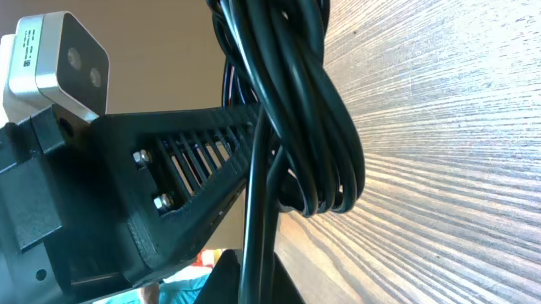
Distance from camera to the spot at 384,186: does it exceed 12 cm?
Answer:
yep
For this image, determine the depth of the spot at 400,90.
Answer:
25.7 cm
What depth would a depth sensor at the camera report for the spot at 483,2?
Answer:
18.7 cm
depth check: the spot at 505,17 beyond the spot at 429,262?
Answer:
nope
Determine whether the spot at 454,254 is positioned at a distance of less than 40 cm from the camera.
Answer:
yep
